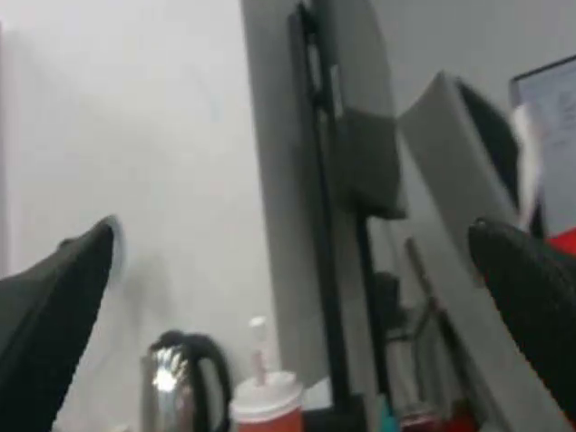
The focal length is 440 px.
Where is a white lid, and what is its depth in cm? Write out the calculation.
Position in the image: (258, 402)
Opposite edges: (230, 409), (300, 385)
Apparent size = √((300 − 230)² + (409 − 385)²) = 74 px
Real size ≈ 8.5 cm
Depth = focal length × real size ÷ apparent size = 440 × 8.5 ÷ 74 = 50.5 cm
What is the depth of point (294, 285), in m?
1.081
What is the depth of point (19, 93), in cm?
139.1
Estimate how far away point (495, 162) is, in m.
1.755
